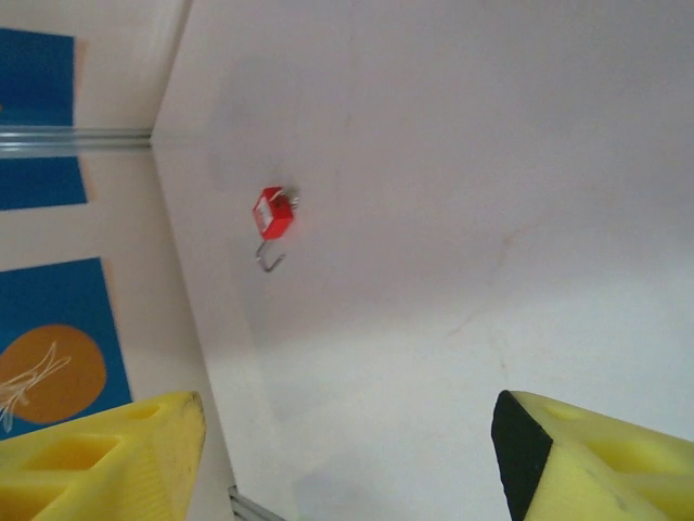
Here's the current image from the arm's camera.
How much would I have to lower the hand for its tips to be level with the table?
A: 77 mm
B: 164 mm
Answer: B
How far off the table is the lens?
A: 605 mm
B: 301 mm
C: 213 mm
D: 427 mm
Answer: C
